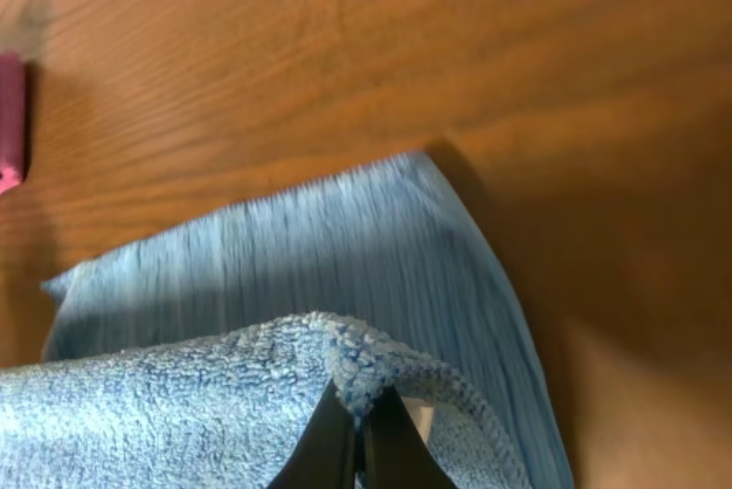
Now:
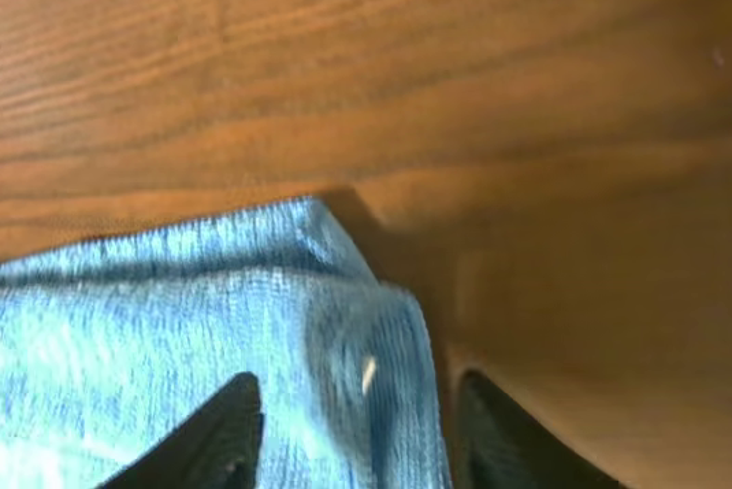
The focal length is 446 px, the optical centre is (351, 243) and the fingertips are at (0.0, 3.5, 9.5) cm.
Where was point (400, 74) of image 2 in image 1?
[499, 32]
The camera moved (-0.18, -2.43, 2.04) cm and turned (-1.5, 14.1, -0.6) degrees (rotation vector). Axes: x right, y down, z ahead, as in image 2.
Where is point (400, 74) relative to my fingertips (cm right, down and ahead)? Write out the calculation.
Match in image 1: (499, 32)
Lens distortion: small
With the camera's turn undone = (499, 32) rotated by (1.5, -14.1, 0.6) degrees = (387, 29)
Shift in y = 29 - 74 = -45 px
Pixels from centre = 29 - 243 = -214 px
Depth = (focal length · move down - pixels from centre · move ahead) / shift = (446 · (-2.43) - (-214) · 2.04) / (-45) = (-1083.78 - (-436.56)) / (-45) = -647.22 / (-45) = 14.4 cm
Right of the camera = (x - centre x) · depth / focal length = (400 - 351) · 14.4 / 446 = 1.6 cm
Down from the camera = (y - centre y) · depth / focal length = (74 - 243) · 14.4 / 446 = -5.5 cm
From the fingertips = (right, down, depth) - fingertips = (1.6, -5.5, 14.4) - (0.0, 3.5, 9.5) = (1.6, -9.0, 4.9) cm
Between the fingers? no
